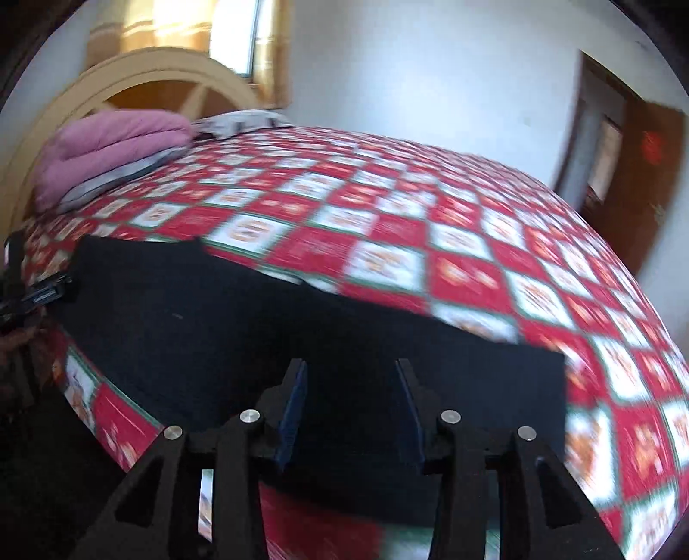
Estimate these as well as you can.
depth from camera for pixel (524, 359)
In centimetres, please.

approximately 16.9 cm

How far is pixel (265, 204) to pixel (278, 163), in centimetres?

approximately 28.0 cm

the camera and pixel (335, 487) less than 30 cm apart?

yes

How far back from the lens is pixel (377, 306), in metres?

approximately 0.210 m

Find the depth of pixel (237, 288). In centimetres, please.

approximately 21.7 cm

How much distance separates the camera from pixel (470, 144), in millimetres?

approximately 1842 mm

